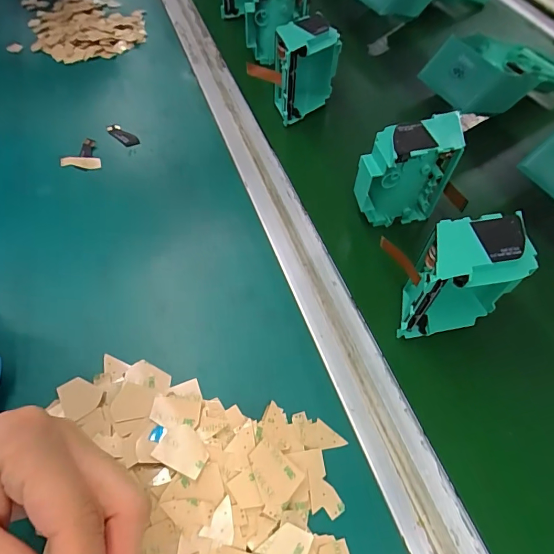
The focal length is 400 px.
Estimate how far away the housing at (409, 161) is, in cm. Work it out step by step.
Endpoints: (406, 124), (406, 224)
Actual span: about 7.7 cm
Apparent span = 224 - 124 = 100 px
Depth = focal length * actual span / apparent span = 400 * 7.7 / 100 = 30.8 cm
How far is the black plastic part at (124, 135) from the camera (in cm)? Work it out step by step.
Endpoints: (107, 127), (137, 145)
Actual span: about 3.4 cm
Apparent span = sqrt((137 - 107)^2 + (145 - 127)^2) = 35 px
Depth = focal length * actual span / apparent span = 400 * 3.4 / 35 = 38.9 cm
